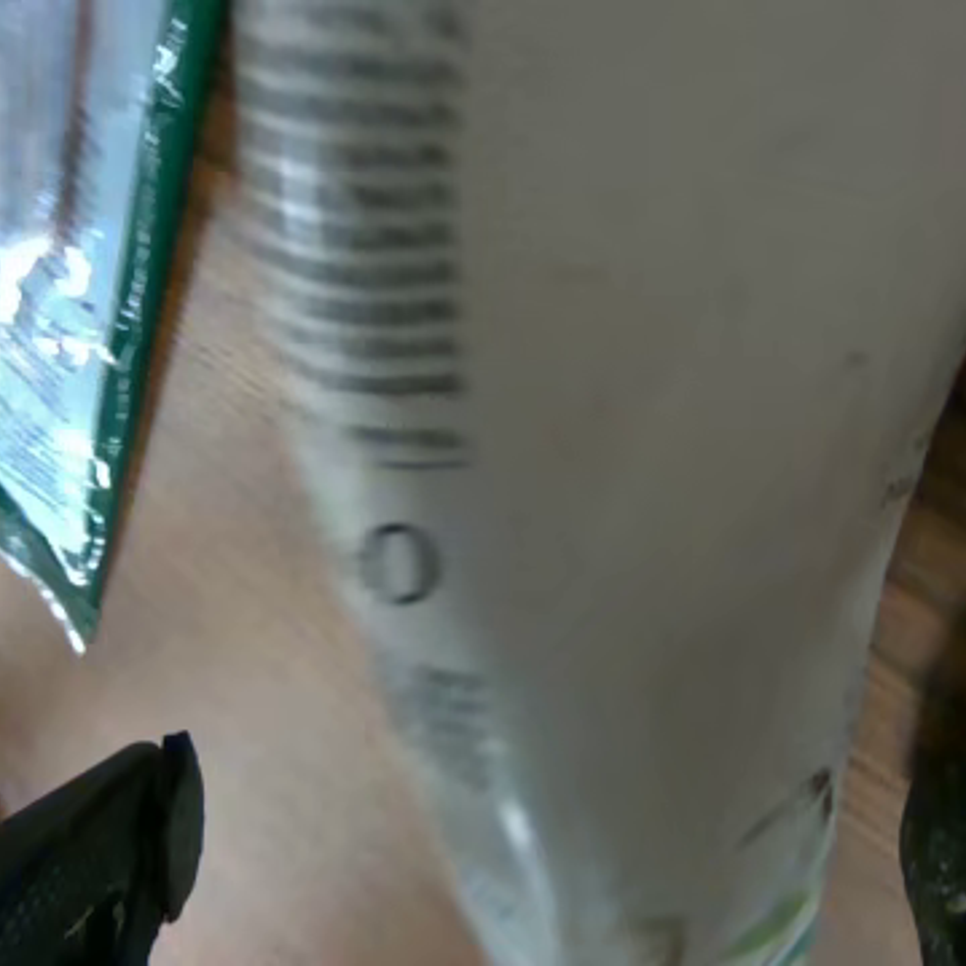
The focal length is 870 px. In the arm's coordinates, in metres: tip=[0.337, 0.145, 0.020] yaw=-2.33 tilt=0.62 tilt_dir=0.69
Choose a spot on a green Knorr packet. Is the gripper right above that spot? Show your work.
Green Knorr packet: at (4, 331)
Going straight down, the gripper lands at: (665, 668)
Offset right in the picture ≈ -0.153 m
Offset up in the picture ≈ 0.029 m
Picture right, in the arm's axes = (cos(yaw), sin(yaw)) = (cos(-2.33), sin(-2.33)) = (-0.688, -0.725)
Picture up, in the arm's axes = (-sin(yaw), cos(yaw)) = (0.725, -0.688)
Move = offset right × picture right + offset up × picture up = -0.153 × (-0.688, -0.725) + 0.029 × (0.725, -0.688) = (0.126, 0.091) m
Goal = tip + move = (0.337, 0.145) + (0.126, 0.091) = (0.463, 0.236) m
Length of the move = √(0.126² + 0.091²) = 0.155 m
Lined up (within 0.02 m)? 0.155 ≥ 0.02, so no
